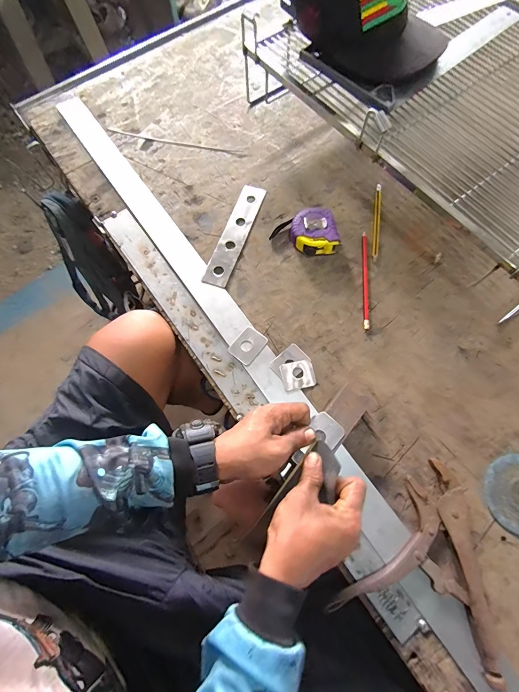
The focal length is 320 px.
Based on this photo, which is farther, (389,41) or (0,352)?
(0,352)

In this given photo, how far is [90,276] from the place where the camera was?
981mm

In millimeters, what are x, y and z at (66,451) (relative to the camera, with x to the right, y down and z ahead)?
(-186, 101, 306)

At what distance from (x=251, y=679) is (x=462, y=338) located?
45.7 centimetres

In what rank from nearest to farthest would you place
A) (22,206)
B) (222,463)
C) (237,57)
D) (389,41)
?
(222,463) < (389,41) < (237,57) < (22,206)

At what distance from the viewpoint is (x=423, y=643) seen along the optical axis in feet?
1.136

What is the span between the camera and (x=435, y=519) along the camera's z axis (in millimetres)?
376

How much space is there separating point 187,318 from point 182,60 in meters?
0.593

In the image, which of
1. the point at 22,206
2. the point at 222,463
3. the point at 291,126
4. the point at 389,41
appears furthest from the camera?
the point at 22,206

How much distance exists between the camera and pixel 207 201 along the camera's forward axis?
0.550 meters

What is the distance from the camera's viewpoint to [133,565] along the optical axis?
0.392 metres

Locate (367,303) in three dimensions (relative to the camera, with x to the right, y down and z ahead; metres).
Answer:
(0.163, -0.064, 0.479)

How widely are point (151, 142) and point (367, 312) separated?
50.7 centimetres

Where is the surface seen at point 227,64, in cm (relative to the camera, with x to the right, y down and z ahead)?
(-6.6, -58.7, 66.3)

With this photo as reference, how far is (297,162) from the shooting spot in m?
0.576

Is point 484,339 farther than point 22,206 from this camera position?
No

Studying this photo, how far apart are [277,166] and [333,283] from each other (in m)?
0.254

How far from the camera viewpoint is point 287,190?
557 mm

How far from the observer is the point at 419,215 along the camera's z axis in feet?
1.736

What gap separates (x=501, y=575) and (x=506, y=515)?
64 millimetres

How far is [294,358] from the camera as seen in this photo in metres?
0.453

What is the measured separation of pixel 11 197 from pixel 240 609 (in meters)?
2.098

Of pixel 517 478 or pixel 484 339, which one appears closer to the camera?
pixel 517 478
